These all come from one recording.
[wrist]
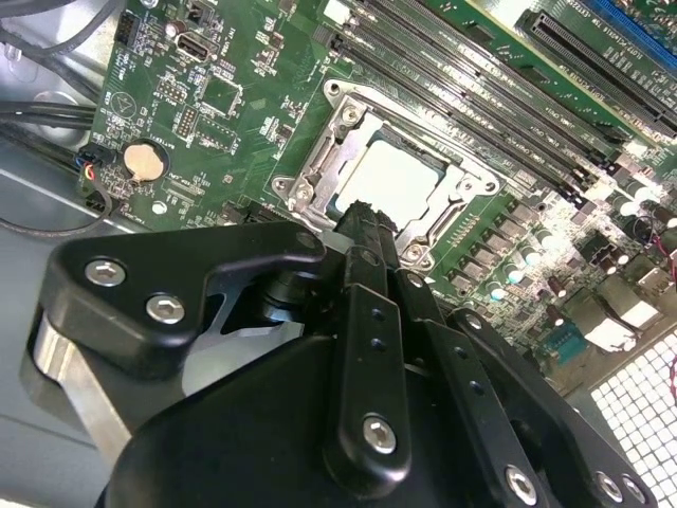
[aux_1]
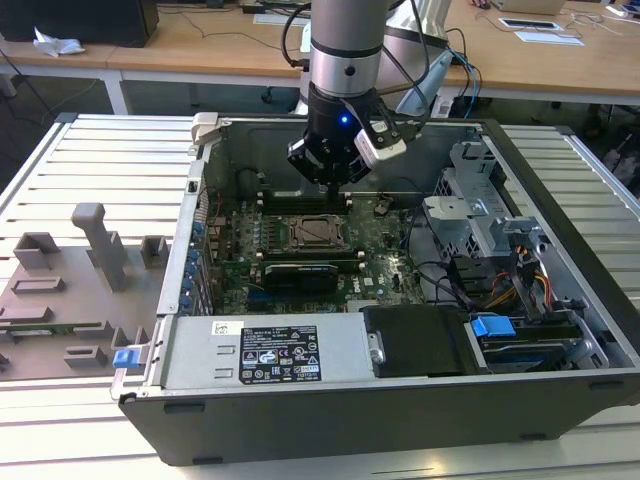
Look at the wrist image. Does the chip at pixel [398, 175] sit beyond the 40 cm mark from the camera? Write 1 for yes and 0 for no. 0
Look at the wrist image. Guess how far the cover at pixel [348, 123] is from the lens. About 19.7 cm.
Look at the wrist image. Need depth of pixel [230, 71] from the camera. About 19.3 cm.
